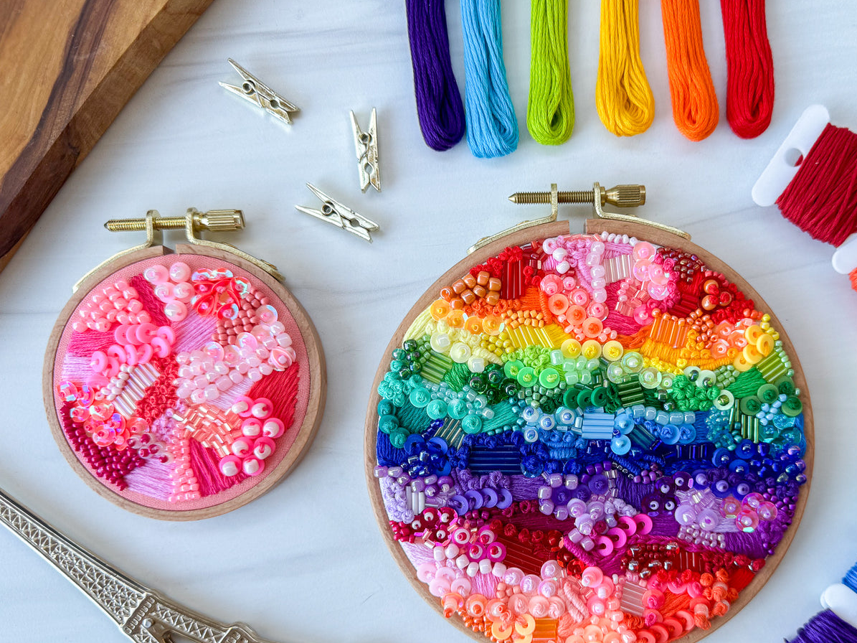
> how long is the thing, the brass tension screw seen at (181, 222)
1.6 in
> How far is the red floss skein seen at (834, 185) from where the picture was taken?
10.1 in
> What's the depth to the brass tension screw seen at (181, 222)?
10.4 in
